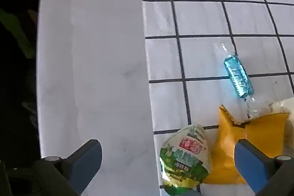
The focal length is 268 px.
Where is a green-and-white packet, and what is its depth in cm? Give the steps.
Location: (186, 160)
Opposite edges: (159, 162), (210, 157)
Span in the image = sqrt((210 - 159)^2 + (162 - 157)^2) = 51 px
Actual span ≈ 3.3 cm
Depth = focal length * actual span / span in the image = 268 * 3.3 / 51 = 17.3 cm
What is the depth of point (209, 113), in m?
0.195
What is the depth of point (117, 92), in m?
0.194
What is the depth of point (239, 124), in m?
0.174
